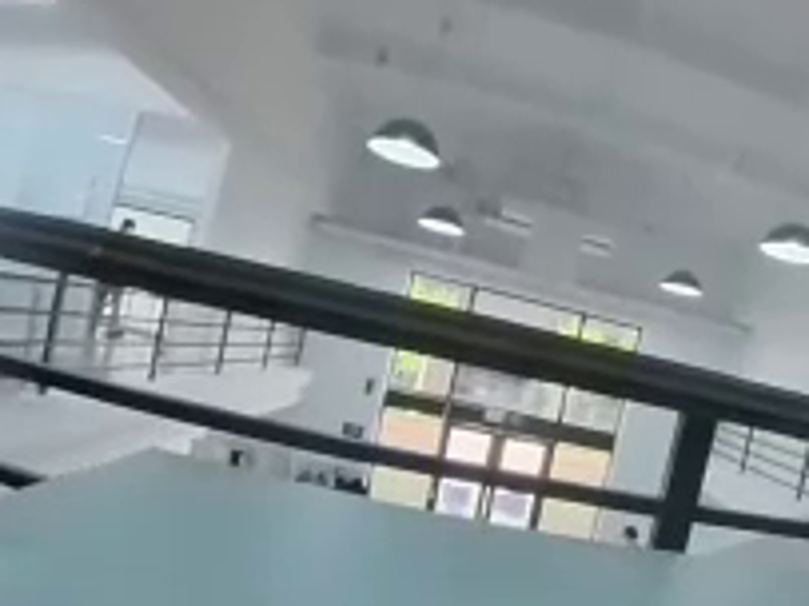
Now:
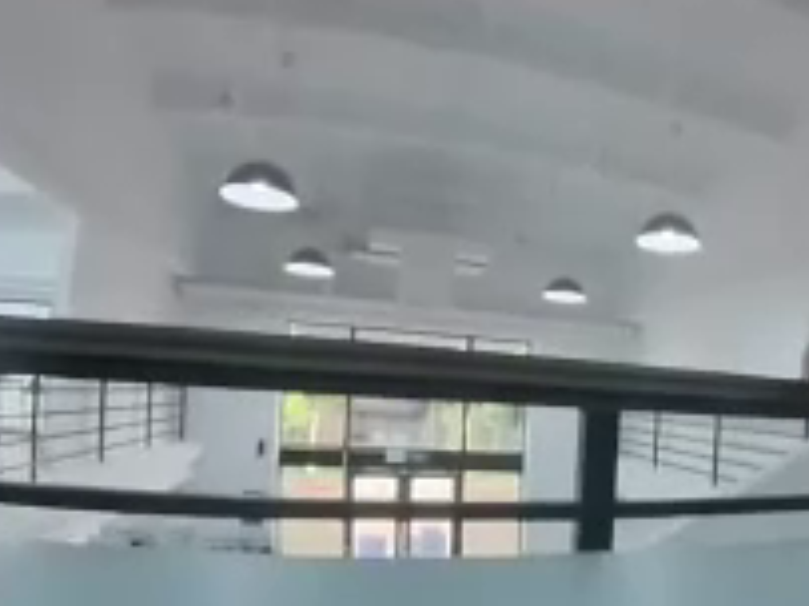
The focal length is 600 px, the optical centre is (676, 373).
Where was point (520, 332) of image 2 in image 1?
[633, 318]
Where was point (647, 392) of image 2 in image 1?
[748, 407]
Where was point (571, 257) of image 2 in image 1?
[695, 252]
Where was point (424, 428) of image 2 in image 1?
[525, 395]
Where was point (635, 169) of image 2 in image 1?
[771, 175]
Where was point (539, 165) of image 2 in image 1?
[676, 159]
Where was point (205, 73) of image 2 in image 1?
[367, 29]
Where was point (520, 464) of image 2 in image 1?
[610, 444]
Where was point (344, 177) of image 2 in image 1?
[488, 145]
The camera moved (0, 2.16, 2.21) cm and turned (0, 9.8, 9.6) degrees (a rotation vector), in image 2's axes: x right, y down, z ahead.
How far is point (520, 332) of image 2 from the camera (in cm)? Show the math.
Match in image 1: (633, 318)
Lens distortion: small
Without the rotation = (633, 318) rotated by (0, -9.8, -9.6) degrees = (519, 333)
Parallax in x = 519 − 520 = -1 px, too small to triangulate
Depth ≈ 668.5 cm
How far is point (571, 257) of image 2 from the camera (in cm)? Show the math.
Match in image 1: (695, 252)
Lens distortion: small
Without the rotation = (695, 252) rotated by (0, -9.8, -9.6) degrees = (571, 258)
Parallax in y = 258 − 257 = 1 px, too small to triangulate
Depth ≈ 664.1 cm
